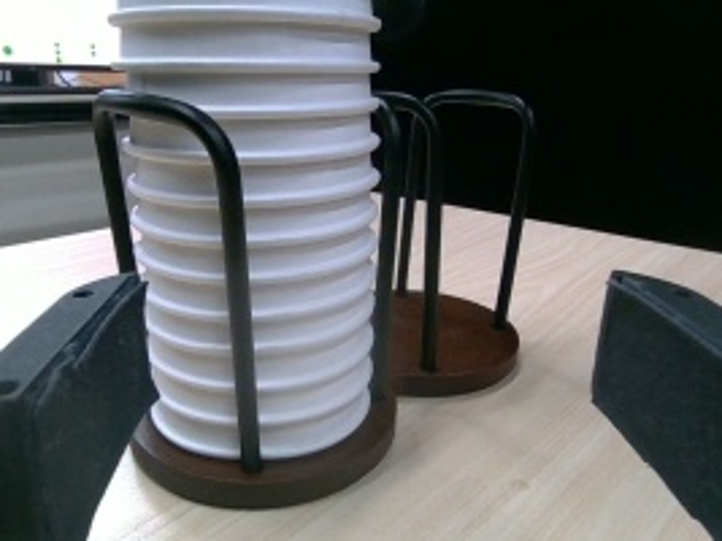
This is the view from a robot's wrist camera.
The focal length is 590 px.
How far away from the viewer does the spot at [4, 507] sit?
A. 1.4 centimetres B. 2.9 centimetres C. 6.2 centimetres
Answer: C
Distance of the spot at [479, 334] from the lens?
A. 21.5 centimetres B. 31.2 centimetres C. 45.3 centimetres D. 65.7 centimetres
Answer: B
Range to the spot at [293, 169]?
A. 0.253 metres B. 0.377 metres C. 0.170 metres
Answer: C
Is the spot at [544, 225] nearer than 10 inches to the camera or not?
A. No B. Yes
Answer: A
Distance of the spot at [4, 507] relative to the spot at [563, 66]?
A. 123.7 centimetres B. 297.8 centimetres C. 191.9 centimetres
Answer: A
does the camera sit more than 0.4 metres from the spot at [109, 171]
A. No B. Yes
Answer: A
